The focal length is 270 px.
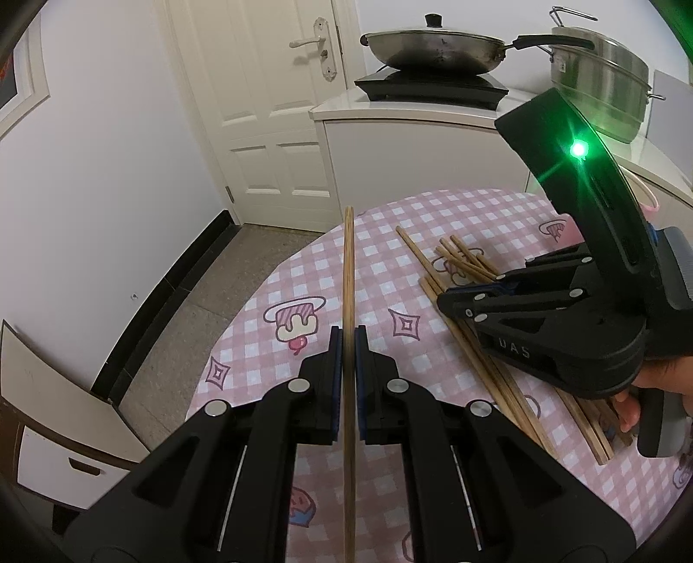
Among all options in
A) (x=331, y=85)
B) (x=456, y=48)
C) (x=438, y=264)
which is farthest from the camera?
(x=331, y=85)

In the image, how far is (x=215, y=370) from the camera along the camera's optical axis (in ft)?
0.61

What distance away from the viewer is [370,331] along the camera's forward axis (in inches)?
7.75

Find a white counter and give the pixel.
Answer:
[390,113]

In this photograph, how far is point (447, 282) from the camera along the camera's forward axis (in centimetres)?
21.7

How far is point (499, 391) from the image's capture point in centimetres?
14.5

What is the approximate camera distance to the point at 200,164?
1.28 m

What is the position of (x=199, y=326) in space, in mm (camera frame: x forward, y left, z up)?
(1089, 699, -278)

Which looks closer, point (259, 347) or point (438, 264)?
point (259, 347)

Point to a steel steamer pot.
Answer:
[607, 78]

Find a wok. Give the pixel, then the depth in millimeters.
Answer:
(433, 48), 354 millimeters

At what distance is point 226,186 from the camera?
55.16 inches

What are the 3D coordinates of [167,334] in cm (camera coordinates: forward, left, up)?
(108.3, 90.5, -33.4)

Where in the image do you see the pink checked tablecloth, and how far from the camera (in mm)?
(303, 269), 252 mm

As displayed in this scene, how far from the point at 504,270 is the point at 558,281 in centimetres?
9.0

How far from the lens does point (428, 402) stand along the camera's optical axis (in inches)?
2.77

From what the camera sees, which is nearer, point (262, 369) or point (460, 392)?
point (460, 392)

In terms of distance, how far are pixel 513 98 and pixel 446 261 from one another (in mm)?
563

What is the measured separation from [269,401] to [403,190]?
0.48 meters

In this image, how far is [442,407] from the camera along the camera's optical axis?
0.07 meters

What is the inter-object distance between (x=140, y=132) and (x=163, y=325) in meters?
0.98
